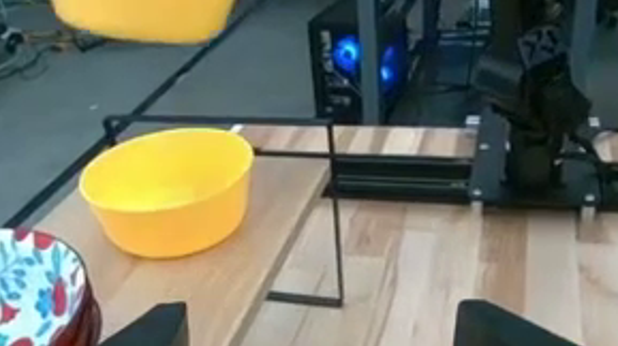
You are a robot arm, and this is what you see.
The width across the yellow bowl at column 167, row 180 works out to 10.6 cm.
